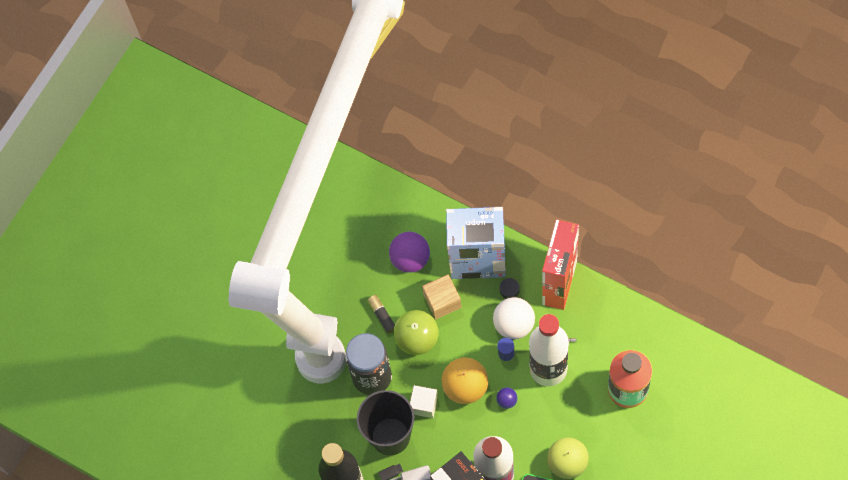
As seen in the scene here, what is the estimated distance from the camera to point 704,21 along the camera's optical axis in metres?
4.10

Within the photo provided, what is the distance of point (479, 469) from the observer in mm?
2982

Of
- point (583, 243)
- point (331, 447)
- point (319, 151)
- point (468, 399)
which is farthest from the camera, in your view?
point (583, 243)

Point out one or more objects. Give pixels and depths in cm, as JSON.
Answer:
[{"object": "ball", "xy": [513, 318], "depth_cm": 311.9}, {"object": "bottle", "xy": [629, 378], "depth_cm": 301.7}]

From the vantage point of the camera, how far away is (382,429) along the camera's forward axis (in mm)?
3131

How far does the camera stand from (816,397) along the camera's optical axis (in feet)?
10.21

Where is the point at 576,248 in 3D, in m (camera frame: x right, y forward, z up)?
(0.242, 3.134, -0.014)

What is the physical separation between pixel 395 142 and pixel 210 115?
0.76 m

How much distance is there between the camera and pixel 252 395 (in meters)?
3.17

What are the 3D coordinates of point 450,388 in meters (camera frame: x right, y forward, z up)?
(0.042, 3.094, -0.233)

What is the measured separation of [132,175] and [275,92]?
32.62 inches

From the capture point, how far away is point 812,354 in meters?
3.84

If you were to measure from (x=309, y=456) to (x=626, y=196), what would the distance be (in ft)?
3.67

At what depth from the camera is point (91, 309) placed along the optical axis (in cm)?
323.4

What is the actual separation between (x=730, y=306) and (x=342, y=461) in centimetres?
122.6

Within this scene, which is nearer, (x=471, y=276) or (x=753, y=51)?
(x=471, y=276)

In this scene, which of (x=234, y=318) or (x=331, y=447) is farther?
(x=234, y=318)

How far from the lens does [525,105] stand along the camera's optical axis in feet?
13.30
